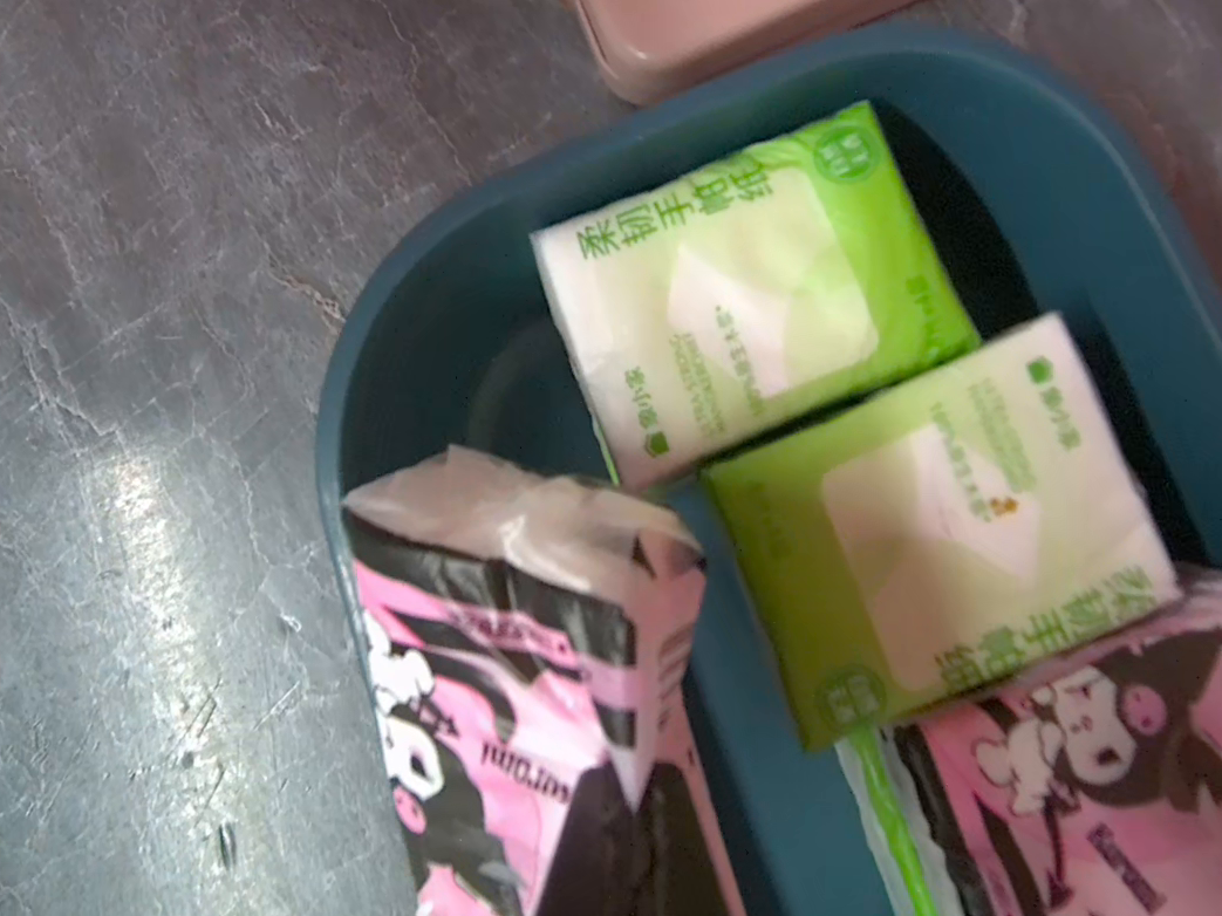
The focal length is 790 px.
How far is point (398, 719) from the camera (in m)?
0.112
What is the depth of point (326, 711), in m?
0.202
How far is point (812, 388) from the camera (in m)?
0.148
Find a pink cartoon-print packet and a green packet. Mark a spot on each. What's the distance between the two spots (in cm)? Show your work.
Pink cartoon-print packet: at (1142, 797), depth ~ 13.6 cm
Green packet: at (751, 294), depth ~ 15.2 cm
Offset in the image plane ~ 10.5 cm
Depth offset = 15.2 - 13.6 = 1.6 cm
Straight-line distance = sqrt(offset in the image plane**2 + depth offset**2) = sqrt(10.5**2 + 1.6**2) = 10.6 cm
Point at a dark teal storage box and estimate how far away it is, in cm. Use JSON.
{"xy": [1056, 230], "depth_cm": 16.5}
